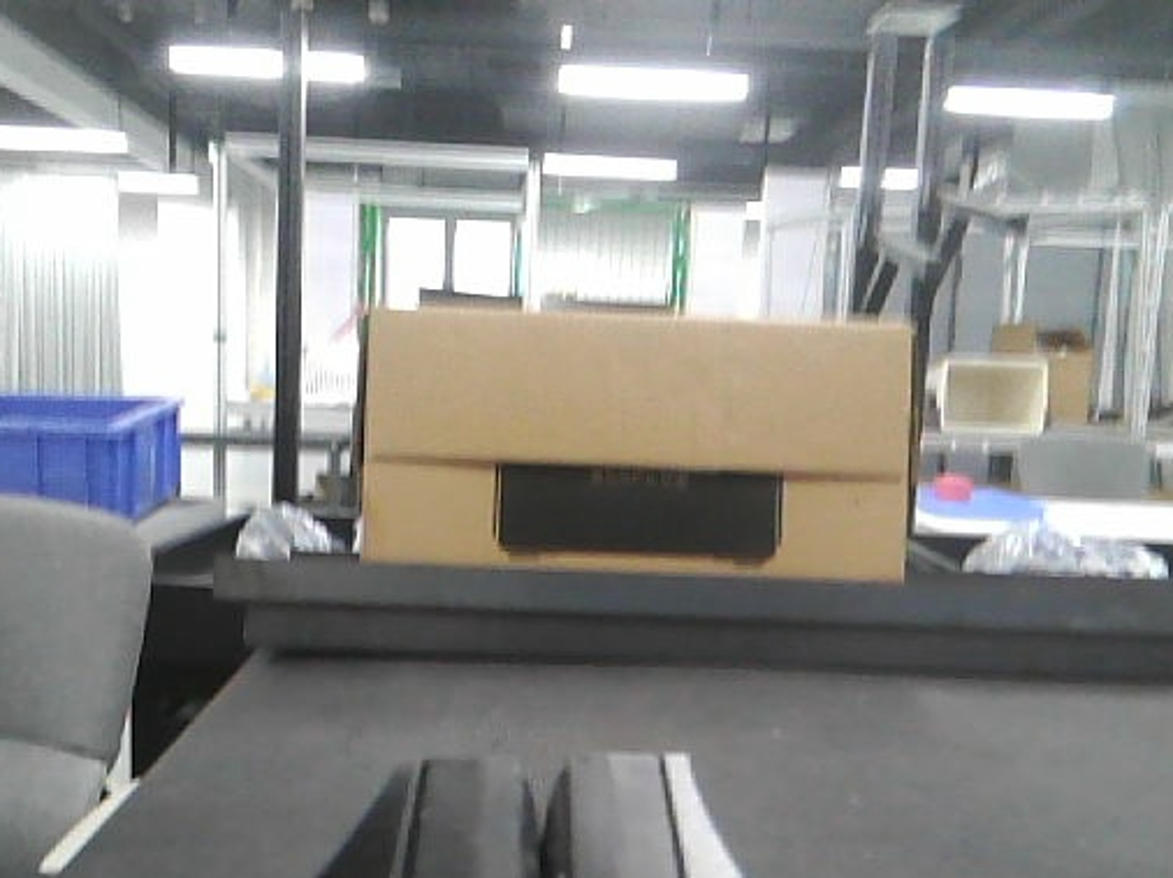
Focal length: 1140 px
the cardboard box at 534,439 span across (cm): 21.0
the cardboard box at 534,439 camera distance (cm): 95.5
